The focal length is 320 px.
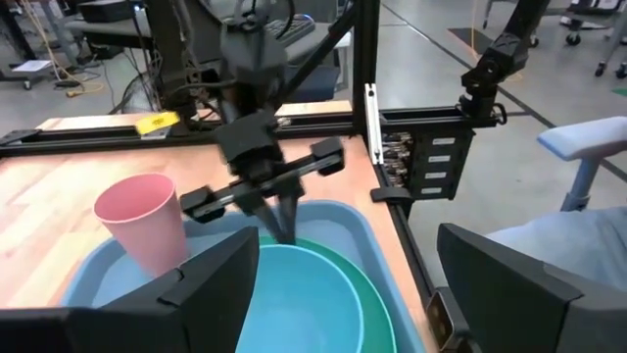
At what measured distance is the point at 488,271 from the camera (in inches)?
3.11

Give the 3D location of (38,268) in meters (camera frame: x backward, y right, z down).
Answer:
(-0.397, -0.351, 0.112)

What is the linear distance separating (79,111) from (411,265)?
11.607 feet

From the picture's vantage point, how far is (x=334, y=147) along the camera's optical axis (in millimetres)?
335

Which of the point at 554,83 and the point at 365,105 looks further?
the point at 554,83

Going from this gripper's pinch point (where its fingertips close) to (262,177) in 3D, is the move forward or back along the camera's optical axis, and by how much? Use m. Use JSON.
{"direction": "forward", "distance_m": 0.209}

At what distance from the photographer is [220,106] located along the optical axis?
35.1 cm

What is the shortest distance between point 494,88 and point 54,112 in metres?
3.672

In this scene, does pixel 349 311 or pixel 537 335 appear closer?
pixel 537 335

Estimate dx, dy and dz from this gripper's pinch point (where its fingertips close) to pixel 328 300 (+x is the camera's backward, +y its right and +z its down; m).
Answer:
(-0.179, 0.001, 0.091)

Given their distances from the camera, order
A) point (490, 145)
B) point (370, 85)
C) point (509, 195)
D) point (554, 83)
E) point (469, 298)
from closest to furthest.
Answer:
point (469, 298) < point (370, 85) < point (509, 195) < point (490, 145) < point (554, 83)

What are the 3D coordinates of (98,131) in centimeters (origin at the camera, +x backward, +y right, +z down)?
(-66.5, -46.1, -10.1)

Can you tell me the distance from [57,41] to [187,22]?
4.898m

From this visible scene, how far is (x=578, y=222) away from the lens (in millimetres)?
603

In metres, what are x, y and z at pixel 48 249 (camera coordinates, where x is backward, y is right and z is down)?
(-0.423, -0.361, 0.094)

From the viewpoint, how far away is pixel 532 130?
7.362ft

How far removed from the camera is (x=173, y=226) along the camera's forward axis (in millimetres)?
346

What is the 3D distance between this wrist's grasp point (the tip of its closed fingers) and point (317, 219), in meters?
0.338

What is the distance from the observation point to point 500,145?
210.1 cm

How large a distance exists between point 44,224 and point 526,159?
2.285 meters

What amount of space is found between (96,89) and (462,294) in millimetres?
4191

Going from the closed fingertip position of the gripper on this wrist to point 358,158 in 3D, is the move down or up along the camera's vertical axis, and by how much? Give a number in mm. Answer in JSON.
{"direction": "up", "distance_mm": 58}

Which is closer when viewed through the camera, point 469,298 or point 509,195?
point 469,298

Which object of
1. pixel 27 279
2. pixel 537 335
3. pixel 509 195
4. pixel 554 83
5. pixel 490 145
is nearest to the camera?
pixel 537 335

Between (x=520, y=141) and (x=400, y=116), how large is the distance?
190.1cm

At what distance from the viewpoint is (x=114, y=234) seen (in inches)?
12.49

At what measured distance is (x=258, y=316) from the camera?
315 millimetres
